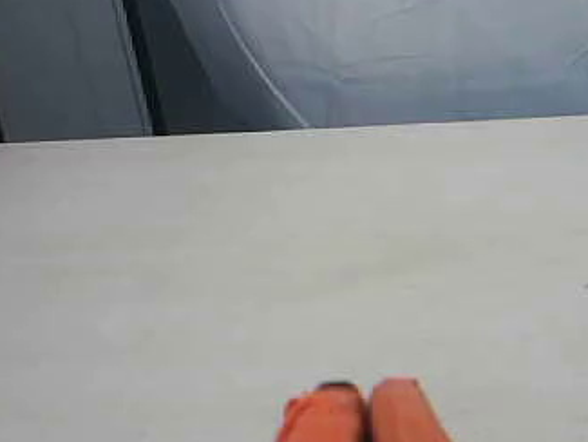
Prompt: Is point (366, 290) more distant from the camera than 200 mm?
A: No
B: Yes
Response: B

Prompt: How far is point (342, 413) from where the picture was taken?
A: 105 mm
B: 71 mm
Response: A

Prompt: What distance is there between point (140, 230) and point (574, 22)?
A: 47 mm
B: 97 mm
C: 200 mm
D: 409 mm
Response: D

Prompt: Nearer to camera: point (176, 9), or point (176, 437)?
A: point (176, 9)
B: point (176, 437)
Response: B

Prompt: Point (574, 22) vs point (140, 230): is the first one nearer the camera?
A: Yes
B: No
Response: B

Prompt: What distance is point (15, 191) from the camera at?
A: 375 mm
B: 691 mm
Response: B

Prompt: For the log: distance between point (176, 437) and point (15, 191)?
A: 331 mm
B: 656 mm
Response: A

